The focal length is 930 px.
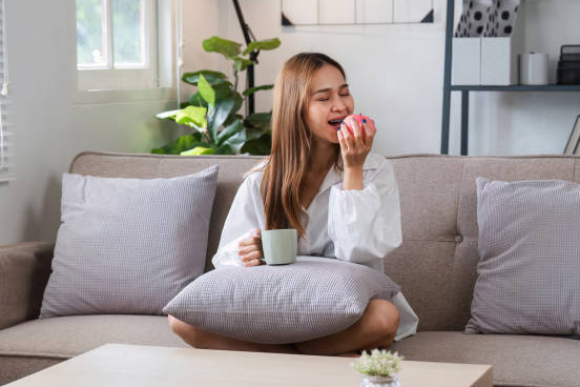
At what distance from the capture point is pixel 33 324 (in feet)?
7.77

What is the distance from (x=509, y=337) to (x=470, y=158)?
1.74 feet

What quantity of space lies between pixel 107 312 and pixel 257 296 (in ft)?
2.42

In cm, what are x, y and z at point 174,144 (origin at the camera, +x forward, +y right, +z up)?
(343, -43, 18)

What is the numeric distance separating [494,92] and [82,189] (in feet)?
6.49

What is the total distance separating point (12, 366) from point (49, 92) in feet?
3.53

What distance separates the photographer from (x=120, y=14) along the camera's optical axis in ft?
11.5

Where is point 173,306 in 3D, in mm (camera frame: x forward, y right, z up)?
(1897, -238, -231)

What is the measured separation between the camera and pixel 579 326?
83.0 inches

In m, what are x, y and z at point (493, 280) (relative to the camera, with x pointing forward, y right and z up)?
(2.21, 0.48, -0.21)

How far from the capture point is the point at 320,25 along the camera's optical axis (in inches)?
159

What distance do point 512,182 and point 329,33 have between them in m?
1.90

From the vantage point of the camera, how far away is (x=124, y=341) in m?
2.15

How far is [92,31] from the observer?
10.9 feet

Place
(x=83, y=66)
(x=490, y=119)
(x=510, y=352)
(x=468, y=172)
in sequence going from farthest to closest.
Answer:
(x=490, y=119) > (x=83, y=66) > (x=468, y=172) > (x=510, y=352)

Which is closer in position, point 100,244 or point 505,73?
point 100,244

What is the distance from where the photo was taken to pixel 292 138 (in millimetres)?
2228

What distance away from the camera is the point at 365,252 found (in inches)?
79.6

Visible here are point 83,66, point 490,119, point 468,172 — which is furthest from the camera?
point 490,119

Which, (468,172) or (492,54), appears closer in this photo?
(468,172)

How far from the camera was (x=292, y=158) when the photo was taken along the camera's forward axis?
223cm

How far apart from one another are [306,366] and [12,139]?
1.46 meters

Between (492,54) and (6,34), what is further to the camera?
(492,54)
